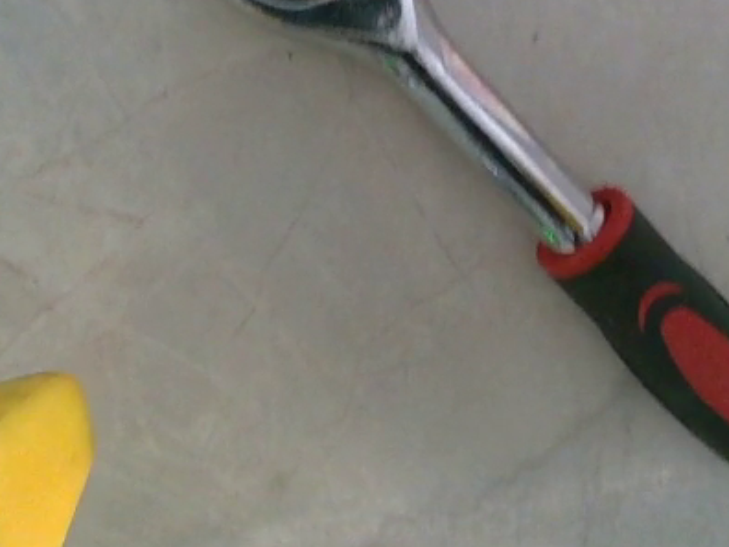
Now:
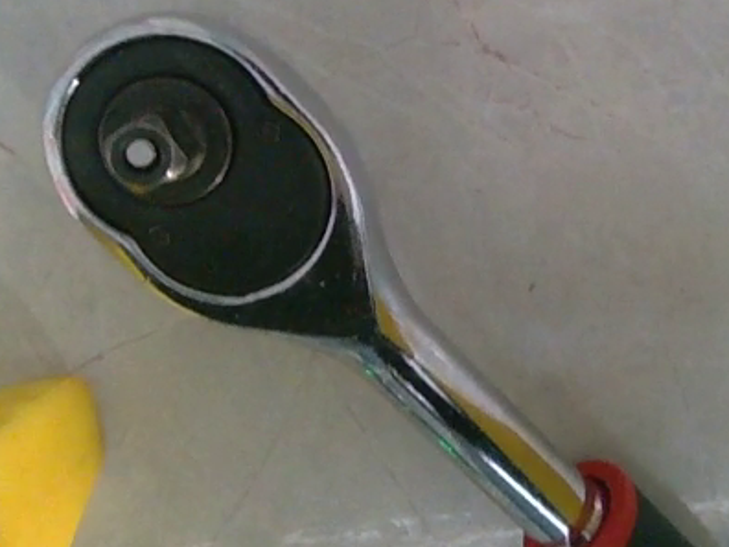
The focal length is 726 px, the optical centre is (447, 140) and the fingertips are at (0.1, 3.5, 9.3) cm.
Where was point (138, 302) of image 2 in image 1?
[199, 42]
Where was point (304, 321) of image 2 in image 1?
[355, 25]
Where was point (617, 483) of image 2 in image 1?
[612, 198]
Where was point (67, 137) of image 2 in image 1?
out of view
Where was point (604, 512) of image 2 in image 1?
[604, 220]
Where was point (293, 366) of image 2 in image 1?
[334, 104]
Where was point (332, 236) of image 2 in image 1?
out of view
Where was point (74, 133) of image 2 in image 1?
out of view
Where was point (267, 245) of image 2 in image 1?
out of view
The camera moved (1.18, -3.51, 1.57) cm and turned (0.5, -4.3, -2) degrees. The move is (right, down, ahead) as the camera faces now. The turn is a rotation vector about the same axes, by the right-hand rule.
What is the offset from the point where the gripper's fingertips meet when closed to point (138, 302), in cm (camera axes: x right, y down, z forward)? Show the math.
Match in image 1: (199, 42)
Lens distortion: small
Without the rotation = (199, 42) rotated by (-0.5, 4.3, 2) degrees = (262, 43)
Shift in y = 43 − 302 = -259 px
Pixels from centre = 43 − 140 = -97 px
Depth = (focal length × move down − pixels from centre × move ahead) / shift = (726 × (-3.51) − (-97) × 1.57) / (-259) = (-2548.26 − (-152.29)) / (-259) = -2395.97 / (-259) = 9.3 cm
Right of the camera = (x − centre x) × depth / focal length = (138 − 447) × 9.3 / 726 = -4.0 cm
Down from the camera = (y − centre y) × depth / focal length = (302 − 140) × 9.3 / 726 = 2.1 cm
Offset = (right, down, depth) − fingertips = (-4.0, 2.1, 9.3) − (0.1, 3.5, 9.3) = (-4.1, -1.4, 0.0) cm
Between the fingers? maybe
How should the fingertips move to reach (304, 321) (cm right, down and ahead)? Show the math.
Match in image 1: (355, 25)
Lens distortion: small
Without the rotation = (355, 25) rotated by (-0.5, 4.3, 2) degrees = (414, 30)
Shift in y = 30 − 321 = -291 px
Pixels from centre = 30 − 140 = -110 px
Depth = (focal length × move down − pixels from centre × move ahead) / shift = (726 × (-3.51) − (-110) × 1.57) / (-291) = (-2548.26 − (-172.7)) / (-291) = -2375.56 / (-291) = 8.2 cm
Right of the camera = (x − centre x) × depth / focal length = (304 − 447) × 8.2 / 726 = -1.6 cm
Down from the camera = (y − centre y) × depth / focal length = (321 − 140) × 8.2 / 726 = 2.0 cm
Offset = (right, down, depth) − fingertips = (-1.6, 2.0, 8.2) − (0.1, 3.5, 9.3) = (-1.7, -1.5, -1.1) cm
Between the fingers? no
